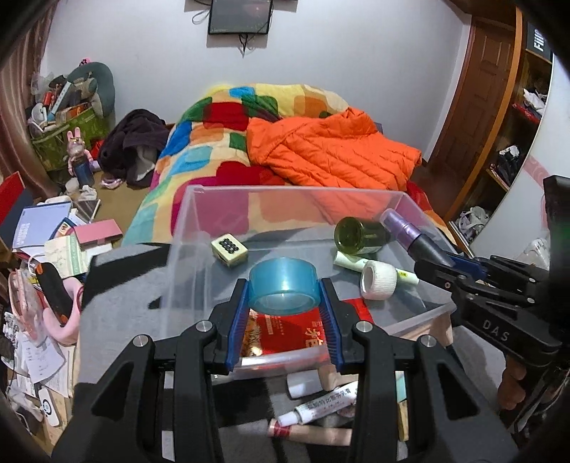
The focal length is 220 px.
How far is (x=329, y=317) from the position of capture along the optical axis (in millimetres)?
86

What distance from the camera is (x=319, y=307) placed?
108 mm

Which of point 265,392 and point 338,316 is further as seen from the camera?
point 265,392

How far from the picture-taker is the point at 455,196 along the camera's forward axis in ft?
5.401

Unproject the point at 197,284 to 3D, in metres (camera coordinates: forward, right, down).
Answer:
(0.186, -0.081, 0.050)

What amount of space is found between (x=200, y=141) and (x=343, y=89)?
1401 mm

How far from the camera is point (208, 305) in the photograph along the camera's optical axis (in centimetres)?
18.6

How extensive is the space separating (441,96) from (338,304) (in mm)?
2525

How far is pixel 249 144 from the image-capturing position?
577 mm

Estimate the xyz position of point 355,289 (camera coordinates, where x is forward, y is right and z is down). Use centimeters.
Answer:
(21.9, 7.4, 6.3)

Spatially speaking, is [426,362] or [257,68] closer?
[426,362]

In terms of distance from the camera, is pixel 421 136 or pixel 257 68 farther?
pixel 421 136

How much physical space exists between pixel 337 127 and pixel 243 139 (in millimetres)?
283

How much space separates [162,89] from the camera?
3.801 feet

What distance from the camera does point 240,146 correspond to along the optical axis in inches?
23.63

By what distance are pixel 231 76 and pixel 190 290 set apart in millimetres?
1600

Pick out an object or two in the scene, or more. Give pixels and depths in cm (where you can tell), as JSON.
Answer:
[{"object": "grey blanket", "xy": [125, 296], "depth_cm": 16.7}, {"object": "clear plastic bin", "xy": [185, 227]}, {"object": "cream dotted cube", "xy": [229, 249], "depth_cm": 21.5}, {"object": "red printed packet", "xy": [285, 335], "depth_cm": 14.9}, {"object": "white tape roll", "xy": [378, 279], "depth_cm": 18.6}, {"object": "green glass bottle", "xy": [360, 235]}]

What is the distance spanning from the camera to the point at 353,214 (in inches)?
9.95
